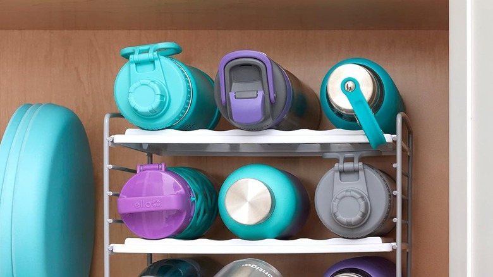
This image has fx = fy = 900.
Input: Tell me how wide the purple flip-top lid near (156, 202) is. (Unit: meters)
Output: 0.072
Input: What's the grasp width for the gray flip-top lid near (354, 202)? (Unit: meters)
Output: 0.075
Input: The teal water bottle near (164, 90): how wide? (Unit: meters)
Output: 0.088
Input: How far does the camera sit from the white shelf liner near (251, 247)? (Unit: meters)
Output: 0.868
